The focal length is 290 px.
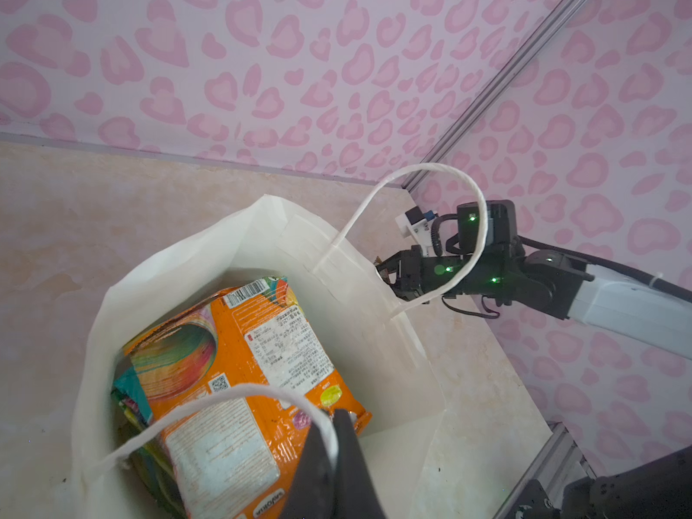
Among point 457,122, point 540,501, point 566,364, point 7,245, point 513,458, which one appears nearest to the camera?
point 7,245

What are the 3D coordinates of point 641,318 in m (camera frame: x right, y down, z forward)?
(0.307, 0.058, 0.322)

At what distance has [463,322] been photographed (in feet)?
2.427

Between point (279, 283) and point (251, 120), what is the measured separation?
0.437m

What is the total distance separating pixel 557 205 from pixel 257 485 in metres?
0.818

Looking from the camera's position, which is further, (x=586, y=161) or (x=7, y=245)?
(x=586, y=161)

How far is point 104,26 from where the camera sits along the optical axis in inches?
14.18

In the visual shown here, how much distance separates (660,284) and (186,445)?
1.539ft

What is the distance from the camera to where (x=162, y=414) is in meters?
0.190

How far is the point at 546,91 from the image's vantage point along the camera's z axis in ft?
2.360

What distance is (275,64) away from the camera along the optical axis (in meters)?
0.498

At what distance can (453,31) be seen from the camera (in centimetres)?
60.8

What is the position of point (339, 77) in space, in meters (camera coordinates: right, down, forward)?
(-0.015, -0.337, 0.574)

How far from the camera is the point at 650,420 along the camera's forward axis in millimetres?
638

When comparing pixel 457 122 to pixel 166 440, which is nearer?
pixel 166 440

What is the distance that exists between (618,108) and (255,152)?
76.7 centimetres

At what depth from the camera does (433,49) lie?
24.35 inches
